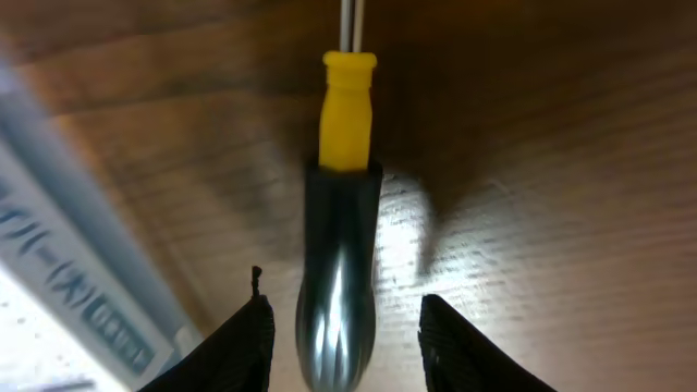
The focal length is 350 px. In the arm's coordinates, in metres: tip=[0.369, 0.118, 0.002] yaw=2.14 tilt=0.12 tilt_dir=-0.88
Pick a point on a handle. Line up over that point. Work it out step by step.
Handle: at (343, 343)
Spot straight below the gripper: (344, 324)
Gap right in the image: about 0.001 m
Gap up in the image: about 0.003 m
Image right, in the arm's axes = (cos(yaw), sin(yaw)) = (cos(2.14), sin(2.14)) = (-0.539, 0.842)
Image up, in the arm's axes = (-sin(yaw), cos(yaw)) = (-0.842, -0.539)
Move = gap right * image right + gap up * image up = 0.001 * (-0.539, 0.842) + 0.003 * (-0.842, -0.539) = (-0.003, -0.001) m
Goal = tip + move = (0.369, 0.118) + (-0.003, -0.001) = (0.366, 0.117) m
Distance to move = sqrt((-0.003)^2 + (-0.001)^2) = 0.003 m
Lined up before moving (within 0.02 m)? 0.003 < 0.02, so yes
